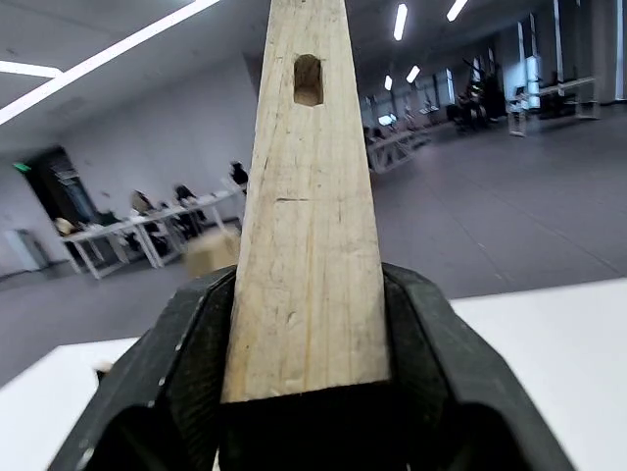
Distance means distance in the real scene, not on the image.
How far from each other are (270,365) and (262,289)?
19mm

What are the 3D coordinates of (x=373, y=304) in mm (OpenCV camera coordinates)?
(16, 12, 73)

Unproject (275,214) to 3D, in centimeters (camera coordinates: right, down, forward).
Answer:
(-1.0, -1.2, 8.8)

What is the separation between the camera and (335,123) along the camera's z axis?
0.103 m

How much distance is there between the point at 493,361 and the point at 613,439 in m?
0.297

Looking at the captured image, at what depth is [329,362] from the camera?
67mm

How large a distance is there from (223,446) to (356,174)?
0.080m

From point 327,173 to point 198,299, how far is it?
0.055 metres

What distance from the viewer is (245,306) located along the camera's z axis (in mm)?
74

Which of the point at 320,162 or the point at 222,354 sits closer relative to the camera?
the point at 222,354

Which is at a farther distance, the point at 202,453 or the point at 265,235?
the point at 265,235

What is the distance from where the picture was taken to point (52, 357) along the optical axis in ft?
2.200

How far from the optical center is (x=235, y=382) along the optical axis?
66 millimetres

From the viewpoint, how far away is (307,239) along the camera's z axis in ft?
0.274

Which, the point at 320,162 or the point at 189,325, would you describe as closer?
the point at 189,325

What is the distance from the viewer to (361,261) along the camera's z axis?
0.079m

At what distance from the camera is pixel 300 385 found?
6.5 cm

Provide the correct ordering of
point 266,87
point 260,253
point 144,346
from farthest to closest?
point 266,87 → point 260,253 → point 144,346

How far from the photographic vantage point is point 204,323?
0.063 metres

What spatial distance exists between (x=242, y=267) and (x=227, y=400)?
32 mm

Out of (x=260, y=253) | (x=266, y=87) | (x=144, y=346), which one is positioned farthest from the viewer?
(x=266, y=87)

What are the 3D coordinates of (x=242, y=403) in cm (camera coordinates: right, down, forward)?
(-1.5, 3.2, 6.4)
